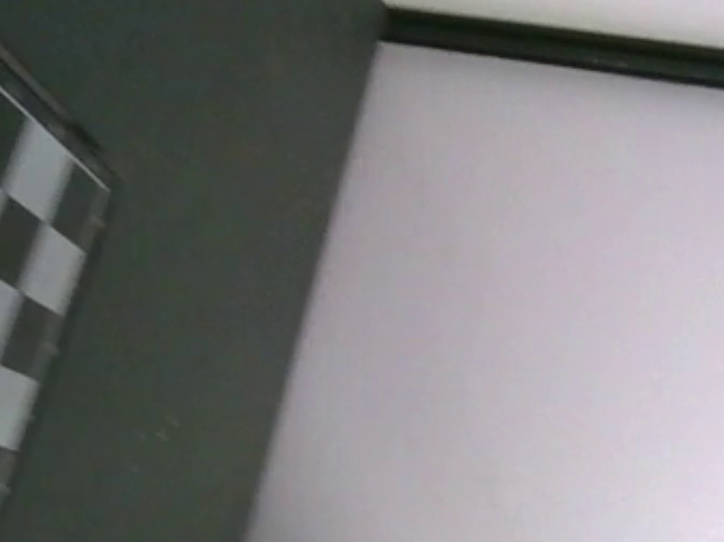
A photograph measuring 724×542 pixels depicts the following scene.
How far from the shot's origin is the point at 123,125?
43.3 cm

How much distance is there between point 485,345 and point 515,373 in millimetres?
39

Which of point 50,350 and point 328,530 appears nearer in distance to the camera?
point 50,350

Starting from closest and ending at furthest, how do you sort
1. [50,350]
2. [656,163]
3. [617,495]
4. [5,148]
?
[5,148], [50,350], [617,495], [656,163]

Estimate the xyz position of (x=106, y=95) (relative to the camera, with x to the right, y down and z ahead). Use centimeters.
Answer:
(-12.3, -8.4, 41.4)

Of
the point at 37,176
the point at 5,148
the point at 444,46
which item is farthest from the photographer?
the point at 444,46

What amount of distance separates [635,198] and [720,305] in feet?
0.42

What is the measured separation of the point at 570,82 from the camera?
0.86 meters

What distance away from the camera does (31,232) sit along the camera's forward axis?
0.35m

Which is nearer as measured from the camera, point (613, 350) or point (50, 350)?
point (50, 350)

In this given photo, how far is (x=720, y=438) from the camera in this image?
0.73 metres

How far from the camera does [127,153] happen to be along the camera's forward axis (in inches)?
17.38

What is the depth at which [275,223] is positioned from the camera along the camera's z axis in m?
0.66

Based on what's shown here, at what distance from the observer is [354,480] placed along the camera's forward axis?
777 millimetres

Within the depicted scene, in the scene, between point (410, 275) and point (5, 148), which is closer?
point (5, 148)

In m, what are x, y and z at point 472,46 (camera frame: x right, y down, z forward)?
(0.111, -0.225, 0.871)

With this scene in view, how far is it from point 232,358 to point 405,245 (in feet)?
0.88

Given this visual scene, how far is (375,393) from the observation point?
797 millimetres

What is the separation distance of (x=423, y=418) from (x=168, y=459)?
0.30m

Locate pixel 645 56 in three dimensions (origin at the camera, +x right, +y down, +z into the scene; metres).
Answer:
(0.273, -0.205, 0.827)

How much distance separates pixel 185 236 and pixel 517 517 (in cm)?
41.1

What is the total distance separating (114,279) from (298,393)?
15.18 inches

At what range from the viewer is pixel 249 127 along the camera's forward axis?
582mm
